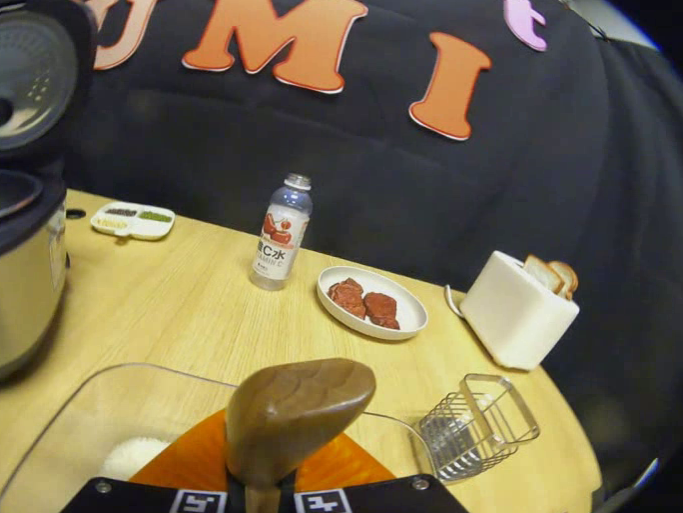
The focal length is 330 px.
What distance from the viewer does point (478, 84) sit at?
0.617m

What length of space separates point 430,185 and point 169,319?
2.079 feet

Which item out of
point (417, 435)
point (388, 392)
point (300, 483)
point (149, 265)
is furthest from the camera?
point (149, 265)

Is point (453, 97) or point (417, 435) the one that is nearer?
point (417, 435)

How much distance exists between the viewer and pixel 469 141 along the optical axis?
68.2 cm

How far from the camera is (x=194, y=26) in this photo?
0.470m

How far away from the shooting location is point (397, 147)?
675 millimetres

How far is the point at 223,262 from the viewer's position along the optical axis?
0.525 m

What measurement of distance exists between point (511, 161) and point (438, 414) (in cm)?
71.0

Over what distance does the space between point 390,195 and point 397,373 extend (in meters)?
0.464

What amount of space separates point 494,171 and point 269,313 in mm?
664

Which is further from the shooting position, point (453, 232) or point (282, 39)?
point (453, 232)

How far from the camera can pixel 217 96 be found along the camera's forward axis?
0.571 metres

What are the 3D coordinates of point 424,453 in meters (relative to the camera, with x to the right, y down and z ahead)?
(0.102, 0.222, 0.263)

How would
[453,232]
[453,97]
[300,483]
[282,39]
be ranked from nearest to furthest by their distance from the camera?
[300,483]
[282,39]
[453,97]
[453,232]

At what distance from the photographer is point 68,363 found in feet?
0.670

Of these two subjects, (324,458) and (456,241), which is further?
(456,241)

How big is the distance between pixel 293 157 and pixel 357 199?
17.9 centimetres

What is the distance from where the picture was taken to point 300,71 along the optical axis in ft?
1.870

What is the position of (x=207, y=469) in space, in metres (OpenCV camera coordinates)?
(-0.038, 0.080, 0.076)

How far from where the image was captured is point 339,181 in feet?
2.282

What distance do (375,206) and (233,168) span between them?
1.105ft

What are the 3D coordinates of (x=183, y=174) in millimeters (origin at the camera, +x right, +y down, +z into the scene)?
(-351, -218, 642)
